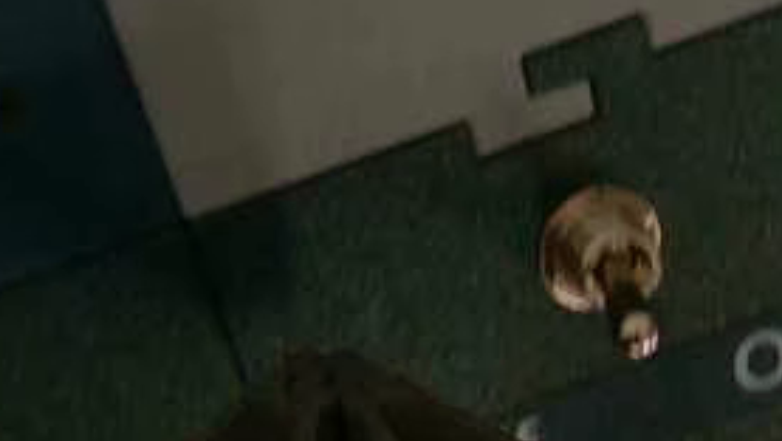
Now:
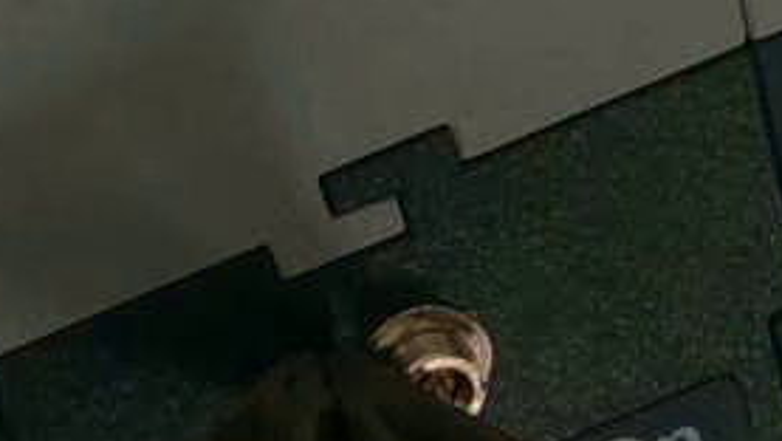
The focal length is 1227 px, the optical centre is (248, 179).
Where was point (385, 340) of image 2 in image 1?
[566, 221]
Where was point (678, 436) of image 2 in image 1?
out of view
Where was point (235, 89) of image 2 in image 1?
out of view
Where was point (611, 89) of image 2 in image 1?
out of view
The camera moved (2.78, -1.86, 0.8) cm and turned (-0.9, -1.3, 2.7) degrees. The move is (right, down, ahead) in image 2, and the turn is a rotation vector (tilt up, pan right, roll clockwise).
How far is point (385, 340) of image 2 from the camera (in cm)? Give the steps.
In image 1: (566, 221)
Lens distortion: small
Without the rotation = (566, 221) rotated by (0.9, 1.3, -2.7) degrees = (597, 186)
Disparity in x = 597 − 385 = 212 px
Pixels from centre = 597 − 248 = 349 px
Depth = (focal length × move right − pixels from centre × move ahead) ÷ disparity = (1227 × 2.78 − 349 × 0.8) ÷ 212 = (3411.06 − 279.2) ÷ 212 = 3131.86 ÷ 212 = 14.8 cm
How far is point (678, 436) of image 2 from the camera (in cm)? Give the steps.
In image 1: out of view, so can't triangulate
Estimated depth ≈ 16.0 cm
